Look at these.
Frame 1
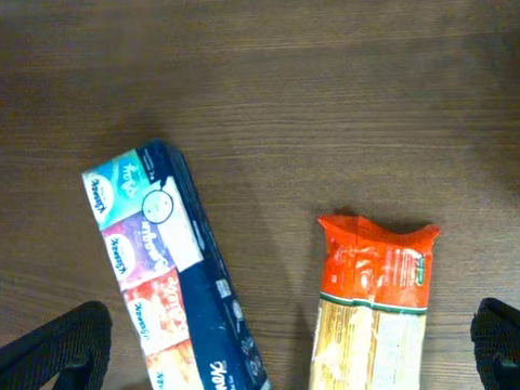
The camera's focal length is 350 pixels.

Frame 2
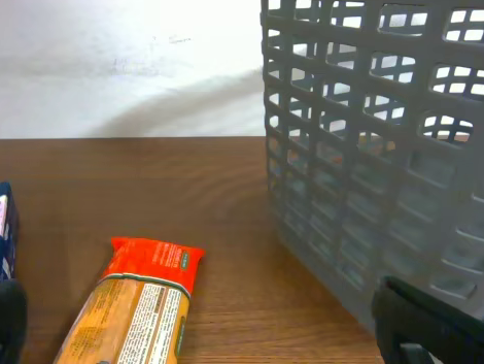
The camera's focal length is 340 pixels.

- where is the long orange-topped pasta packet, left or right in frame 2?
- left
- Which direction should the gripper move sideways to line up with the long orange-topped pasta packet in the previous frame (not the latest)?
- right
